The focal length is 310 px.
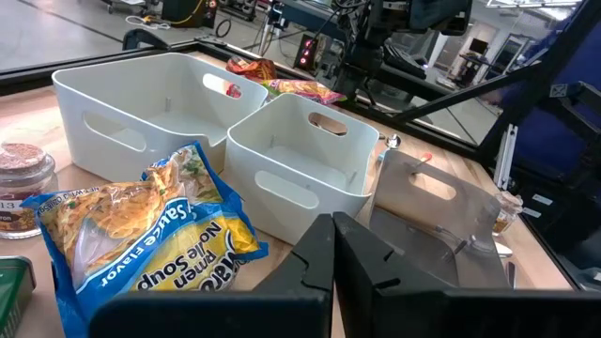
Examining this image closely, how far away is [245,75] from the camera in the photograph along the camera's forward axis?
62.4 cm

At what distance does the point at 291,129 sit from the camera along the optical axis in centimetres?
43.0

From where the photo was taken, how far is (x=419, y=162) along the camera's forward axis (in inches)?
14.21

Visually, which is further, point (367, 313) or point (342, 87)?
point (342, 87)

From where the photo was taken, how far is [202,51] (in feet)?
2.342

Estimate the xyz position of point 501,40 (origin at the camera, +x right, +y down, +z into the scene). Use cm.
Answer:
(253.8, -167.8, 384.7)

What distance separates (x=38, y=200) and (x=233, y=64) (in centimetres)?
51.8

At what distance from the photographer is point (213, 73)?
15.72 inches

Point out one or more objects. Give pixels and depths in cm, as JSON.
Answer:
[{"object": "jar", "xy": [20, 183], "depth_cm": 19.0}, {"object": "noodle soup packet", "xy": [150, 234], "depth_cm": 17.5}]

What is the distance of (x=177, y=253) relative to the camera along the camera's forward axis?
175 millimetres

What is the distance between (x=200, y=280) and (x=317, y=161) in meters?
0.286

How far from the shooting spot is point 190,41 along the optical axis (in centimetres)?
69.3

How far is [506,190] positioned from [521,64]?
10.35 inches

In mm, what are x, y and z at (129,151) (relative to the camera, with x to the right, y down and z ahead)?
(-142, -17, 247)

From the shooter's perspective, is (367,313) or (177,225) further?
(177,225)

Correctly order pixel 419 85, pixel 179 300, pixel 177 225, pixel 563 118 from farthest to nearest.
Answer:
pixel 419 85, pixel 563 118, pixel 177 225, pixel 179 300

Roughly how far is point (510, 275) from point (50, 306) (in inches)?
17.69

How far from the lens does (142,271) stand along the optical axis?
0.165 m
